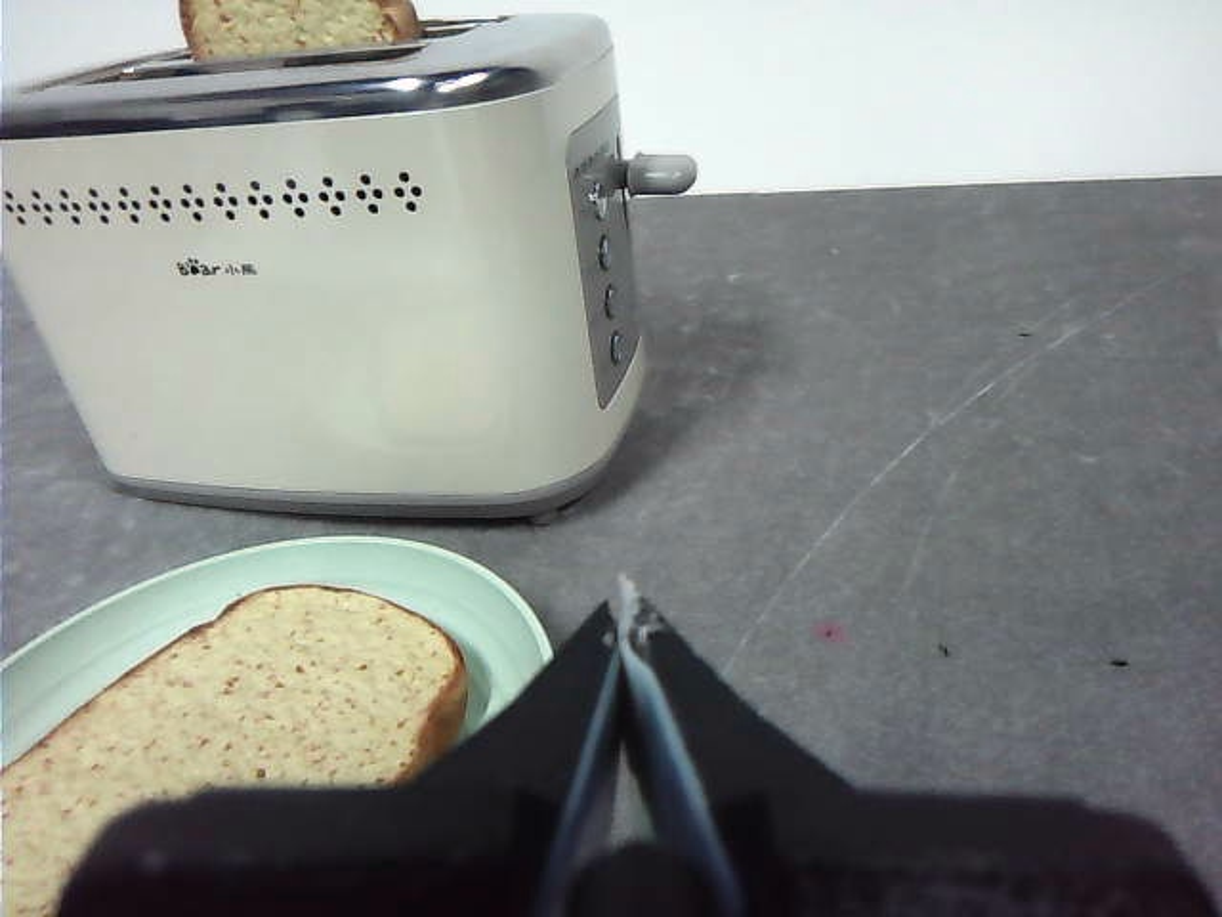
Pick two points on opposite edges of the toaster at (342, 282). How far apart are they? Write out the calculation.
True size ≈ 18.7 cm
Edge pixels: (335, 513), (351, 45)
Apparent size = √((351 - 335)² + (513 - 45)²) = 468 px
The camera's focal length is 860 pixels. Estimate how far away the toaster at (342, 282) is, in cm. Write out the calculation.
Depth = focal length × true size / apparent size = 860 × 18.7 / 468 = 34.4 cm
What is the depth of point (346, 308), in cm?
31.2
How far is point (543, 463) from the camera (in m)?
0.346
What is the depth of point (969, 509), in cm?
34.9
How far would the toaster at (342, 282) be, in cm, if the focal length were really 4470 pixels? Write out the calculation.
Depth = focal length × true size / apparent size = 4470 × 18.7 / 468 = 178.6 cm
